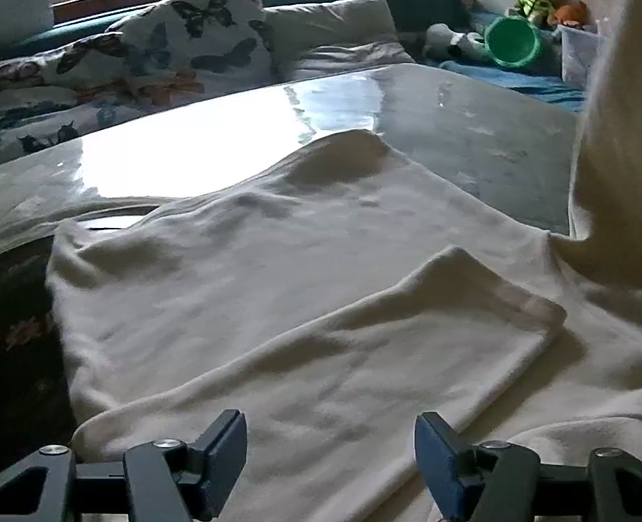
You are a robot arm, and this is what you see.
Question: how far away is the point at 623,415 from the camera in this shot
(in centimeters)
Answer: ~18.2 centimeters.

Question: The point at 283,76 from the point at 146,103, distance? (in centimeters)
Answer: ~56.6 centimeters.

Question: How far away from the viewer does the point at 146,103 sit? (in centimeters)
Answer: ~173.4 centimeters.

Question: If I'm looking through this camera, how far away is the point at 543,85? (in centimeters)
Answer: ~189.2 centimeters.

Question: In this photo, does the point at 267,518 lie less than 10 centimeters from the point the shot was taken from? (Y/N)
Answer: N.

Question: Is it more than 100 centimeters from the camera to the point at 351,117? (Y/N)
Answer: N.

